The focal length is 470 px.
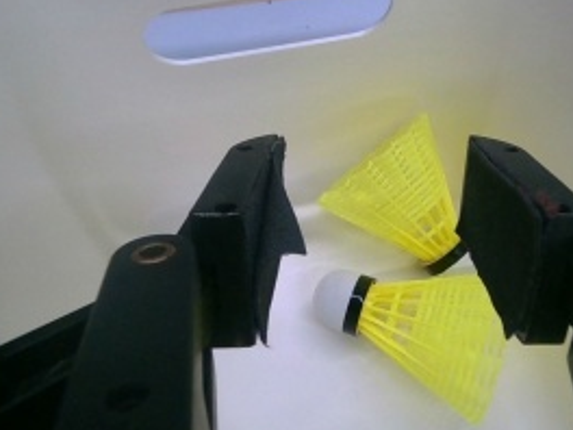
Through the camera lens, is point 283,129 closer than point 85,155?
No

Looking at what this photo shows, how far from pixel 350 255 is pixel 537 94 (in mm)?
114

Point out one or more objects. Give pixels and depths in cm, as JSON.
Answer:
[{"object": "bin", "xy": [53, 140], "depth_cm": 16.7}]

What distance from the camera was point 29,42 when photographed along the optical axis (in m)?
0.14

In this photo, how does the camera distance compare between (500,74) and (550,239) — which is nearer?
(550,239)

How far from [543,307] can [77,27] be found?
0.14m

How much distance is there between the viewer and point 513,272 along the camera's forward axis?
0.289 ft

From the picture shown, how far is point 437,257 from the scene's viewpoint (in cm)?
21.3

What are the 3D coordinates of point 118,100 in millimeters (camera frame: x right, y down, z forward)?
(-57, -40, 171)

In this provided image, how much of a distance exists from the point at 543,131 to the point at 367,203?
74mm

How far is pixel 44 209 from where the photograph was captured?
0.18m

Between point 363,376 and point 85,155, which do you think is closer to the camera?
point 85,155

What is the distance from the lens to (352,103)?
0.20m

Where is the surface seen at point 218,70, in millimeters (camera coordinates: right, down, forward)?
(-24, -52, 174)

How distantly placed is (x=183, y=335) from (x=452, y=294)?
0.14 metres

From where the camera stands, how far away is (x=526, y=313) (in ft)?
0.28

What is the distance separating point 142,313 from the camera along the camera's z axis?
68 mm

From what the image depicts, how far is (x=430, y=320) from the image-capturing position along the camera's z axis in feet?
0.59
